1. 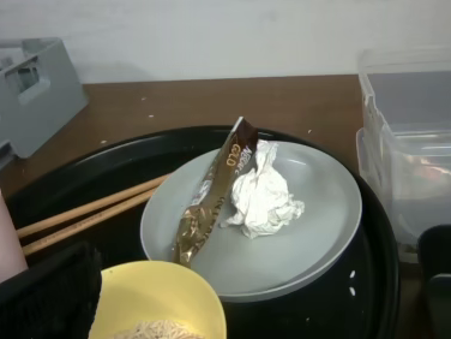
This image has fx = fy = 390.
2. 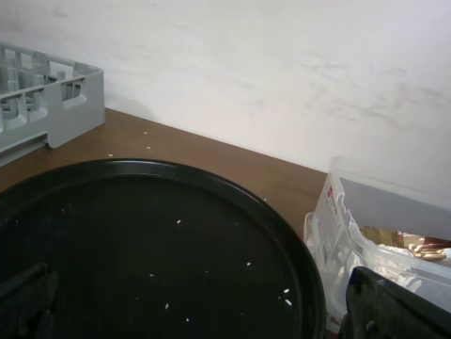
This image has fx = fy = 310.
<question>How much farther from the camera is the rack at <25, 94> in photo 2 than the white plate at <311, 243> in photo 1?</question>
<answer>9.5 centimetres</answer>
